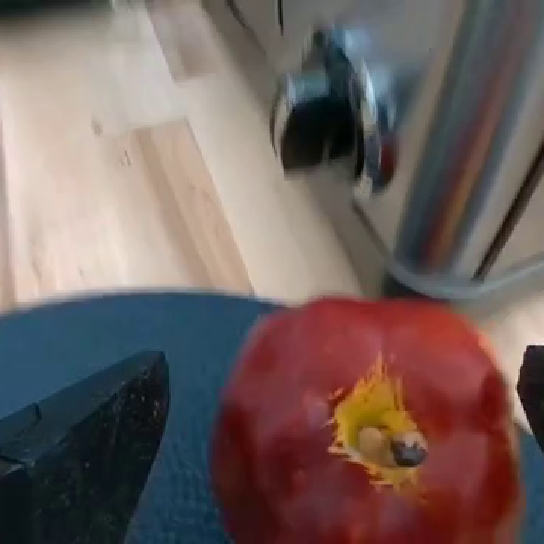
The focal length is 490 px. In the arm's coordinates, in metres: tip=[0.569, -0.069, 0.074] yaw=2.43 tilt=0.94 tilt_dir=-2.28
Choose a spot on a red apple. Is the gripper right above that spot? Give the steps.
Red apple: at (367, 416)
Spot straight below the gripper: (351, 359)
Gap right in the image ≈ 0.001 m
Gap up in the image ≈ -0.015 m
Image right, in the arm's axes = (cos(yaw), sin(yaw)) = (cos(2.43), sin(2.43)) = (-0.757, 0.653)
Image up, in the arm's axes = (-sin(yaw), cos(yaw)) = (-0.653, -0.757)
Move = gap right * image right + gap up * image up = 0.001 * (-0.757, 0.653) + (-0.015) * (-0.653, -0.757) = (0.009, 0.012) m
Target = tip + move = (0.569, -0.069) + (0.009, 0.012) = (0.578, -0.057) m
Distance to move = sqrt(0.009^2 + 0.012^2) = 0.015 m
Lined up (within 0.02 m)? 0.015 < 0.02, so yes
